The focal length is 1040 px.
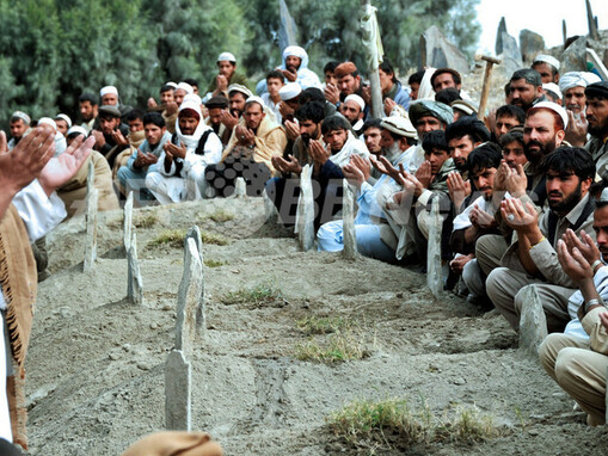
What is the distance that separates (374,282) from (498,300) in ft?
7.94

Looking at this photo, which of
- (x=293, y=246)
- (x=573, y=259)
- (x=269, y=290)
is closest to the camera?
(x=573, y=259)

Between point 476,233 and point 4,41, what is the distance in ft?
61.2

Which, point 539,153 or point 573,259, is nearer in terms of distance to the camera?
point 573,259

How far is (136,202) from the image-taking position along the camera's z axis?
14406 millimetres

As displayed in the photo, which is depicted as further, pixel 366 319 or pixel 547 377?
pixel 366 319

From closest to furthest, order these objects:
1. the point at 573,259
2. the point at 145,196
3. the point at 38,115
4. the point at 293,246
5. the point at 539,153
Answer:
the point at 573,259 < the point at 539,153 < the point at 293,246 < the point at 145,196 < the point at 38,115

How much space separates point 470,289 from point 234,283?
243 cm

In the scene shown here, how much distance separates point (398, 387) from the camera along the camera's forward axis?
20.5 feet

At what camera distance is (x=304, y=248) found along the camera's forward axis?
10858 millimetres

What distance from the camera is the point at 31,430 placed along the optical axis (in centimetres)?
696

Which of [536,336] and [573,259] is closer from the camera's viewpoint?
[573,259]

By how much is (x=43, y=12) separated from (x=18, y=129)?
1008 centimetres

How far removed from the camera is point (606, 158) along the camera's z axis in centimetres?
772

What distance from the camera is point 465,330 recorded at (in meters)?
7.42

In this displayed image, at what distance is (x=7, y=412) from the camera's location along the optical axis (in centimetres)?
405

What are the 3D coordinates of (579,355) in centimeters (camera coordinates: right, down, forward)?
(130, 60, 492)

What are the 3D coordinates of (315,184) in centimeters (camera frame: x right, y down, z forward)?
(12, -45, 1076)

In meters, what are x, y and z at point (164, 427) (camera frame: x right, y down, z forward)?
(-0.83, 1.18, 6.20)

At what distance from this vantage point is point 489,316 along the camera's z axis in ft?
24.9

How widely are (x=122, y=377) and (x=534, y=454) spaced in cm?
339

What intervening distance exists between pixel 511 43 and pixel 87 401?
70.6ft

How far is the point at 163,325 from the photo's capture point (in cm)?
848
